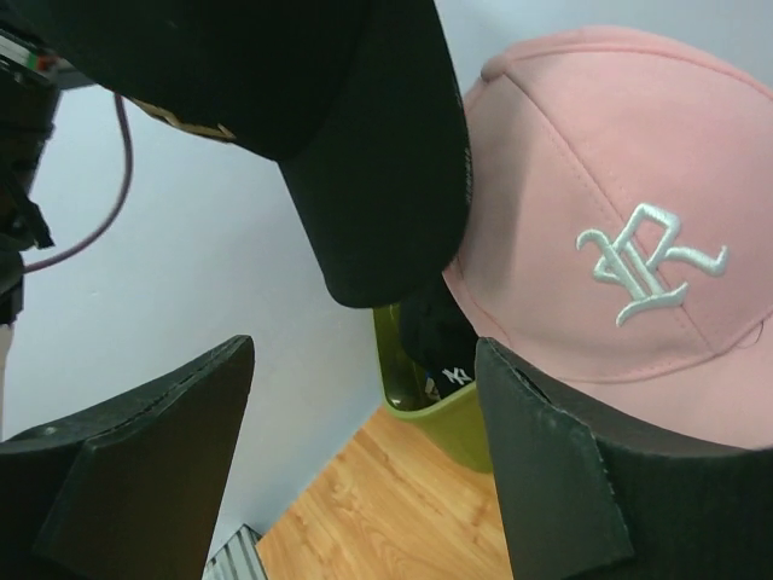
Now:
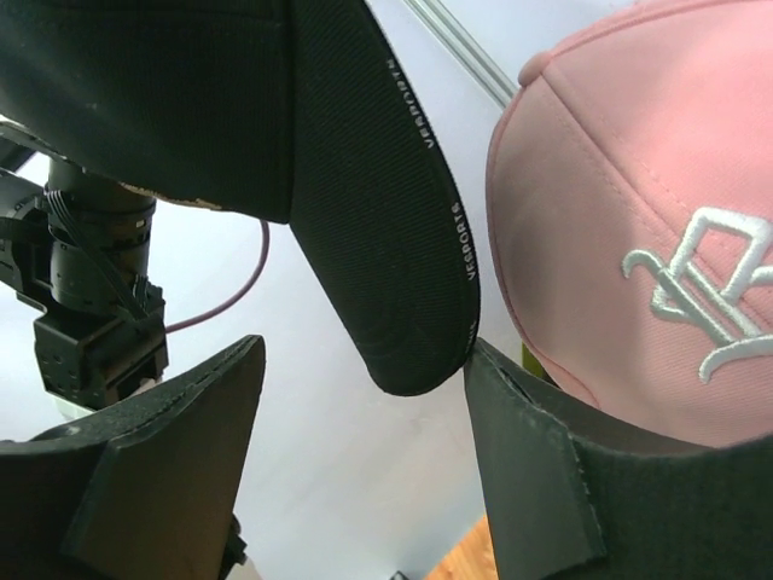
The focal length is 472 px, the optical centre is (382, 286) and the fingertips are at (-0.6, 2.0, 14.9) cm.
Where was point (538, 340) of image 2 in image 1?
[480, 295]
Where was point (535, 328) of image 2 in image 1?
[482, 285]
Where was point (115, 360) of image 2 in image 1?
out of view
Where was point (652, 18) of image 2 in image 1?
[596, 50]
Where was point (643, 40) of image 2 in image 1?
[593, 66]
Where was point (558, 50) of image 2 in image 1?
[514, 55]
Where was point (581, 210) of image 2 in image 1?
[550, 195]
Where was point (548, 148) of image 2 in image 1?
[523, 140]
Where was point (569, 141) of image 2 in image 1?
[544, 138]
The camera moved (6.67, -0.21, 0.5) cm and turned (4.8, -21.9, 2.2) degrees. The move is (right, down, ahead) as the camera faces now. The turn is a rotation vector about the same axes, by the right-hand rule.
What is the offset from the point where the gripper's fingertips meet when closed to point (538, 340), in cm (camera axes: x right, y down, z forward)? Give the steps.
Same point in image 1: (480, 295)
Lens distortion: small
Without the rotation = (480, 295) rotated by (-4.8, 21.9, -2.2) degrees = (698, 332)
Disparity in x = 698 - 538 = 160 px
Pixels from centre = 698 - 382 = 316 px
Depth = (focal length * move right - pixels from centre * move ahead) / disparity = (472 * 6.67 - 316 * 0.5) / 160 = (3148.24 - 158) / 160 = 2990.24 / 160 = 18.7 cm
Right of the camera = (x - centre x) * depth / focal length = (538 - 382) * 18.7 / 472 = 6.2 cm
Down from the camera = (y - centre y) * depth / focal length = (340 - 286) * 18.7 / 472 = 2.1 cm
From the fingertips = (right, down, depth) - fingertips = (6.2, 2.1, 18.7) - (-0.6, 2.0, 14.9) = (6.8, 0.1, 3.8) cm
Is that point where the fingertips would close? no
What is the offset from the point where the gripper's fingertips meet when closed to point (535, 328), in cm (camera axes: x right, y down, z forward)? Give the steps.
Same point in image 1: (482, 285)
Lens distortion: small
Without the rotation = (482, 285) rotated by (-4.8, 21.9, -2.2) degrees = (700, 320)
Disparity in x = 700 - 535 = 165 px
Pixels from centre = 700 - 382 = 318 px
Depth = (focal length * move right - pixels from centre * move ahead) / disparity = (472 * 6.67 - 318 * 0.5) / 165 = (3148.24 - 159) / 165 = 2989.24 / 165 = 18.1 cm
Right of the camera = (x - centre x) * depth / focal length = (535 - 382) * 18.1 / 472 = 5.9 cm
Down from the camera = (y - centre y) * depth / focal length = (328 - 286) * 18.1 / 472 = 1.6 cm
From the fingertips = (right, down, depth) - fingertips = (5.9, 1.6, 18.1) - (-0.6, 2.0, 14.9) = (6.5, -0.4, 3.2) cm
Is that point where the fingertips would close? no
